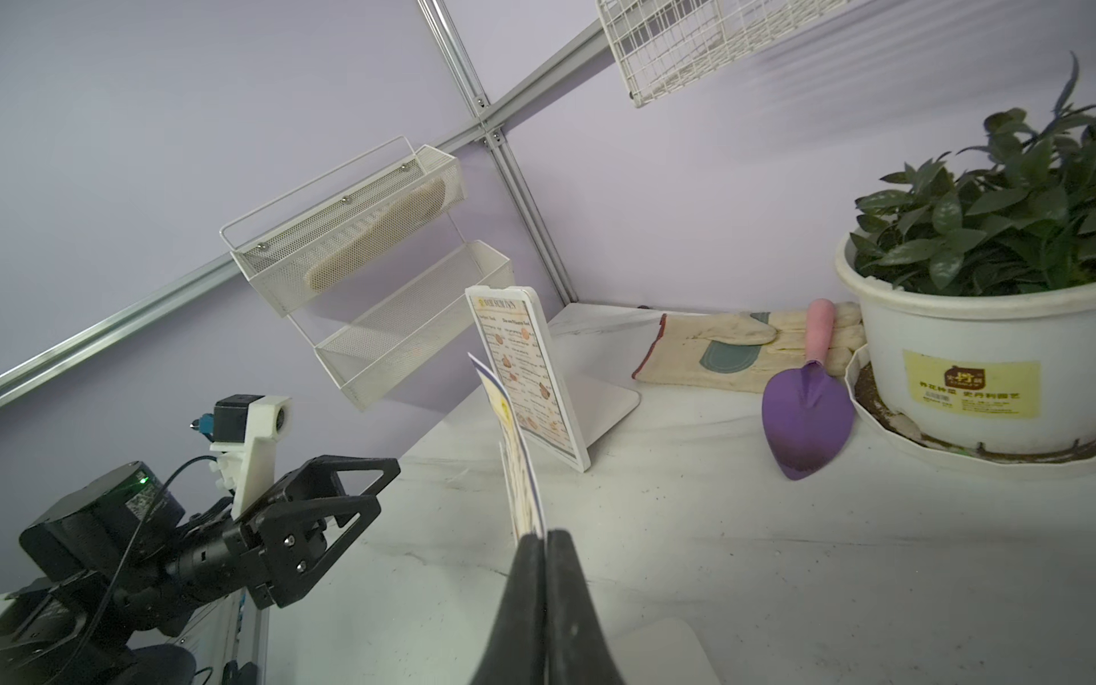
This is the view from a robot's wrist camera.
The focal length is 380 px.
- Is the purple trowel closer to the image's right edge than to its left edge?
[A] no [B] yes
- [B] yes
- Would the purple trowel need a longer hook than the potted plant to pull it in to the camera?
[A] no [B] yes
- [B] yes
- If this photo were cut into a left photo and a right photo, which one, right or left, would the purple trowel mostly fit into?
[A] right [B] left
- [A] right
